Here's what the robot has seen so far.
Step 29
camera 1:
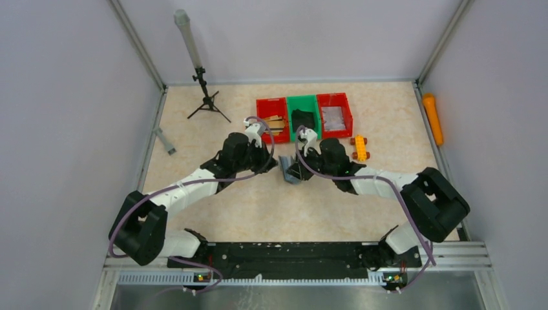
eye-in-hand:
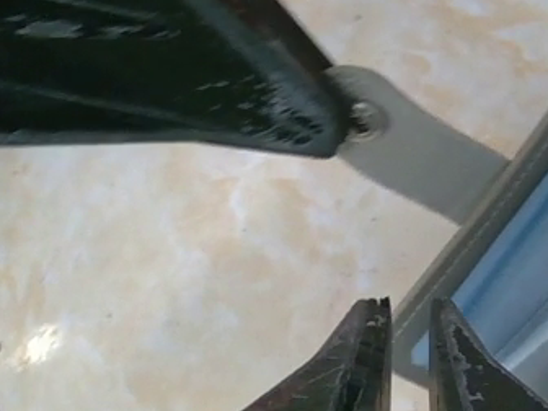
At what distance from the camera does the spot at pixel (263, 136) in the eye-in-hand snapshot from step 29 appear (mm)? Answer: That's 139 mm.
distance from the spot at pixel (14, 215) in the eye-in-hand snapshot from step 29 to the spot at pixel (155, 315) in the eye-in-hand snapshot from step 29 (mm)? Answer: approx 114 mm
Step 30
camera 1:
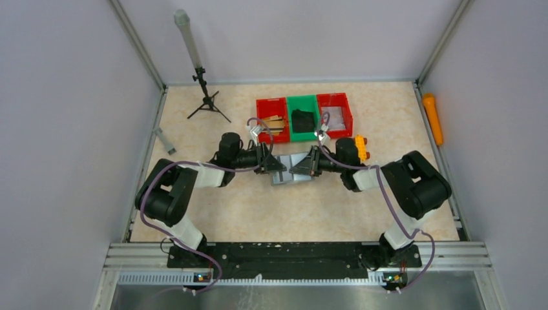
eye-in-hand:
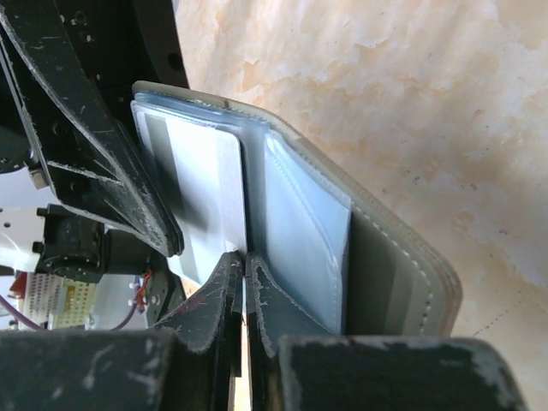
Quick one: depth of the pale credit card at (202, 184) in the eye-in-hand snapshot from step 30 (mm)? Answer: I'd estimate 139 mm.
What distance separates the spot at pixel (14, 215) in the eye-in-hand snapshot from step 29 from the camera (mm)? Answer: The depth is 385 mm.
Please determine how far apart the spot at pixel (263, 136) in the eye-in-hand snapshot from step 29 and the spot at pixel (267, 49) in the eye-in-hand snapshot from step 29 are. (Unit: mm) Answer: About 18 mm, straight-line.
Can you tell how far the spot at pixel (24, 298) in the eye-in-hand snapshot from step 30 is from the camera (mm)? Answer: The camera is 839 mm from the spot at pixel (24, 298) in the eye-in-hand snapshot from step 30.
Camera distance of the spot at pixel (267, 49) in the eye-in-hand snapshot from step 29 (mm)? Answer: 127 mm from the camera.
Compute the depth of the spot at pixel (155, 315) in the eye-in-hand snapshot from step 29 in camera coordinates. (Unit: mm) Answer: Approximately 312 mm.
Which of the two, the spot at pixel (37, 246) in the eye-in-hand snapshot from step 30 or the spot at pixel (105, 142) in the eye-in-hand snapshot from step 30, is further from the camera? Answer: Farther: the spot at pixel (37, 246) in the eye-in-hand snapshot from step 30
